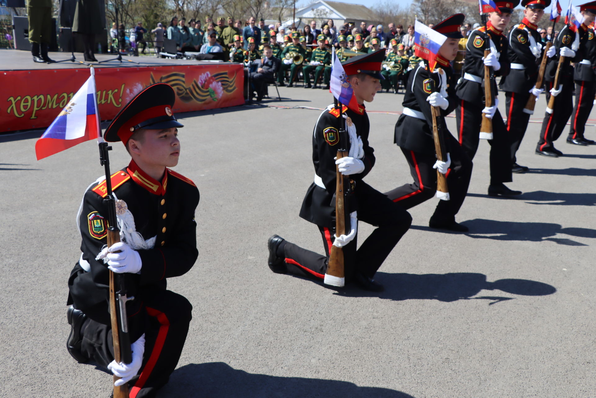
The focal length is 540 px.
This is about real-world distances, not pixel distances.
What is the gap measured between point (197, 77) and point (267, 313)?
31.6 feet

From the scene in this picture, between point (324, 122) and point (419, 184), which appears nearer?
point (324, 122)

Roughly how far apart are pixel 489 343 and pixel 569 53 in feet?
21.7

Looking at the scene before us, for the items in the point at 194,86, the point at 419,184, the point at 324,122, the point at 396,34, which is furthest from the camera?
the point at 396,34

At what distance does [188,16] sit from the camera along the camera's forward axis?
4703 cm

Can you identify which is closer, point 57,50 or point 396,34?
point 57,50

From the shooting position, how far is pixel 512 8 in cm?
596

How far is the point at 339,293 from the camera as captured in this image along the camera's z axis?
3.96 metres

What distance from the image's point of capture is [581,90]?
8984 millimetres

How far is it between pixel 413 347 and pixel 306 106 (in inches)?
440

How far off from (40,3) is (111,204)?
968cm

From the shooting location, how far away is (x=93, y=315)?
8.23 feet

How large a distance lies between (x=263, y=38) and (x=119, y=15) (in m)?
20.8

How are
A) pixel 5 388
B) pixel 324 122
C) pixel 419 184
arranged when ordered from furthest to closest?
pixel 419 184
pixel 324 122
pixel 5 388

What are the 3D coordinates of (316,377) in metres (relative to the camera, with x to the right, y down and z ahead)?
(0.10, 0.98, 2.95)

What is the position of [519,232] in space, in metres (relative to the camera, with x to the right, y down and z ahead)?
(2.23, 0.34, 5.39)

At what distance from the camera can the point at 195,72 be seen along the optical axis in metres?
12.2

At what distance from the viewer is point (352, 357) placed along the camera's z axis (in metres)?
3.15

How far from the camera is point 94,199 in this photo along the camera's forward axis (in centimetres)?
237

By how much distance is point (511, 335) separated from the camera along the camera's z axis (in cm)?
344

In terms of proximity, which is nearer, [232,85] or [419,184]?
[419,184]

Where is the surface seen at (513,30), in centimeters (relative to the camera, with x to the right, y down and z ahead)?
(285, -223, 707)

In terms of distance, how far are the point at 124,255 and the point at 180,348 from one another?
2.24ft
